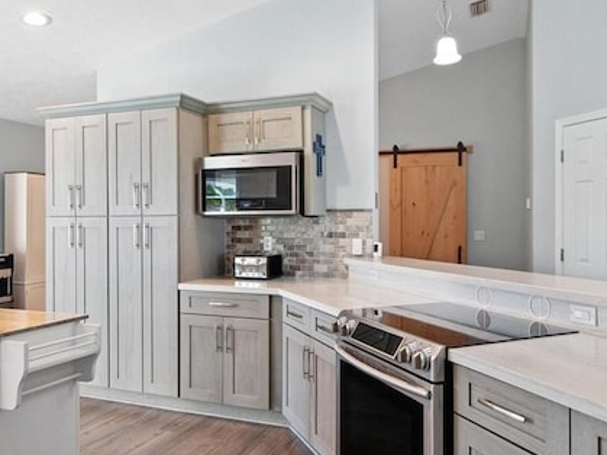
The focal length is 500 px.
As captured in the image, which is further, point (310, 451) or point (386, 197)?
point (386, 197)

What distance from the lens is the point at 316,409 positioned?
8.84 ft

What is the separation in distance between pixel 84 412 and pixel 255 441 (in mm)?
1346

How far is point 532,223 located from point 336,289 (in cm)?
230

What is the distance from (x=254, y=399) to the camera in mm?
3279

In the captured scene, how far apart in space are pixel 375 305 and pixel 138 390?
2063 millimetres

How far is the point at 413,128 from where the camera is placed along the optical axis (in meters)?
6.13

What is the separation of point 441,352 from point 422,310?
64cm

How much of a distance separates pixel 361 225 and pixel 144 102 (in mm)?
1806

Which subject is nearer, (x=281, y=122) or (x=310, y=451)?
(x=310, y=451)

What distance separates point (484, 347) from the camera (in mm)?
1629

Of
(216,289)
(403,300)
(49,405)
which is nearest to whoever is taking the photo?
(49,405)

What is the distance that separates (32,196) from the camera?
250 inches

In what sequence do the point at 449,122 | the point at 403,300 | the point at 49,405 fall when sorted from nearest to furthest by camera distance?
the point at 49,405 → the point at 403,300 → the point at 449,122

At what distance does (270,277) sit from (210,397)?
2.95 feet

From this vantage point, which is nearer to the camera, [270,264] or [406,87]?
[270,264]

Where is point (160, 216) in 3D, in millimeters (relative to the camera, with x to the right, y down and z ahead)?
(-1017, -80, 3613)

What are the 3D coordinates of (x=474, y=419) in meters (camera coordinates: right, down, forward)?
(0.53, 0.59, 1.54)

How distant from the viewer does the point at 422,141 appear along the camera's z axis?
20.0 ft

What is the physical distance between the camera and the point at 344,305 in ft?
8.31

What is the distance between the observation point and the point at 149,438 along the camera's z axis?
3148mm

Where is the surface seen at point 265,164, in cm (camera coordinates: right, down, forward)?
(-27, -45, 360)

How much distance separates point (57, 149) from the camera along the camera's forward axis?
391 centimetres
